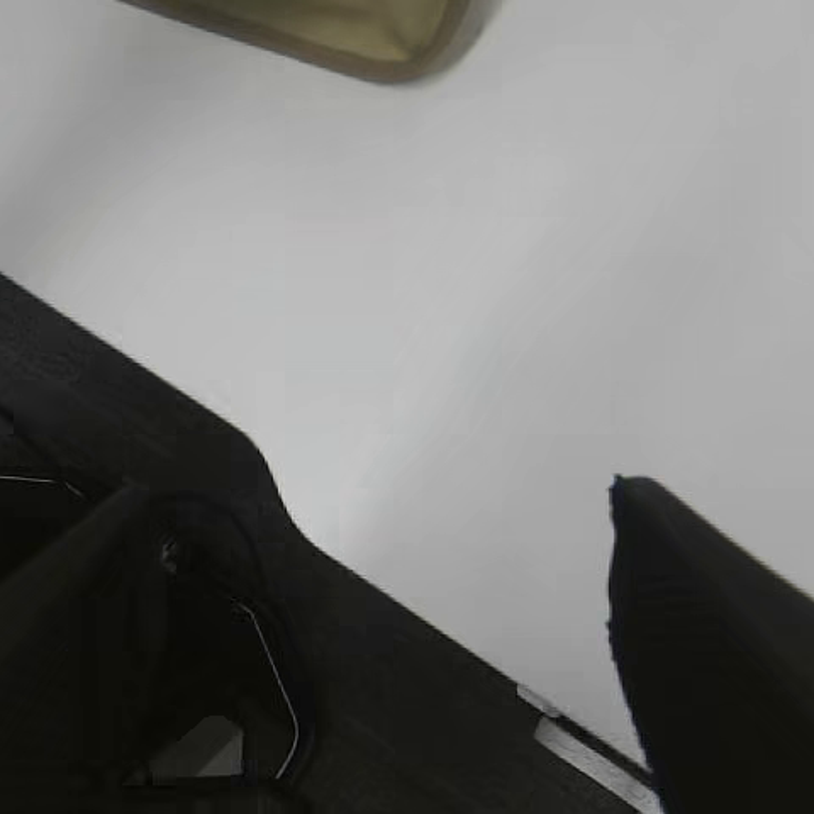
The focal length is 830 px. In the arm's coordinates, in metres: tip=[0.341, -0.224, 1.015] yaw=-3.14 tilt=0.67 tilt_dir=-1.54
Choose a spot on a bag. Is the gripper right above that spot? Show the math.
Bag: at (360, 34)
Going straight down, the gripper lands at: (389, 570)
Gap right in the image ≈ -0.013 m
Gap up in the image ≈ 0.256 m
Image right, in the arm's axes = (cos(yaw), sin(yaw)) = (cos(-3.14), sin(-3.14)) = (-1.000, -0.002)
Image up, in the arm's axes = (-sin(yaw), cos(yaw)) = (0.002, -1.000)
Move = gap right * image right + gap up * image up = -0.013 * (-1.000, -0.002) + 0.256 * (0.002, -1.000) = (0.014, -0.256) m
Target = tip + move = (0.341, -0.224) + (0.014, -0.256) = (0.355, -0.480) m
Distance to move = sqrt(0.014^2 + (-0.256)^2) = 0.256 m
Lined up (within 0.02 m)? 0.256 >= 0.02, so no
